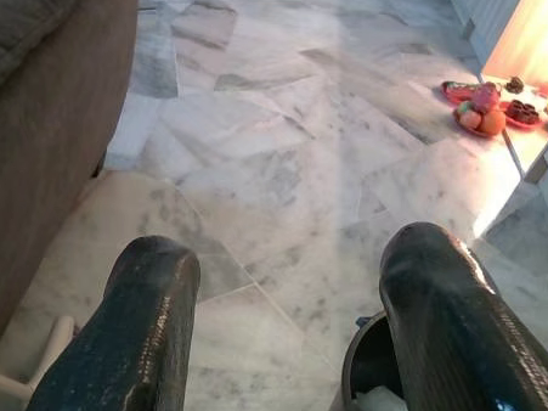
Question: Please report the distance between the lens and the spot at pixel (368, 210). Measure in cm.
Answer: 124.0 centimeters

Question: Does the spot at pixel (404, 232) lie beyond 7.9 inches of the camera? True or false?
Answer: False

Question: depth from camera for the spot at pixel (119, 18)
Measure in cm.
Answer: 85.8 centimeters

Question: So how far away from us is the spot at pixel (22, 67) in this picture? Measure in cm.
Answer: 54.4 centimeters

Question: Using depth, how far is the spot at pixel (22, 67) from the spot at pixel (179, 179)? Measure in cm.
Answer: 65.0 centimeters

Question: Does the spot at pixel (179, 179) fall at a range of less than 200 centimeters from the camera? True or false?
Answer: True

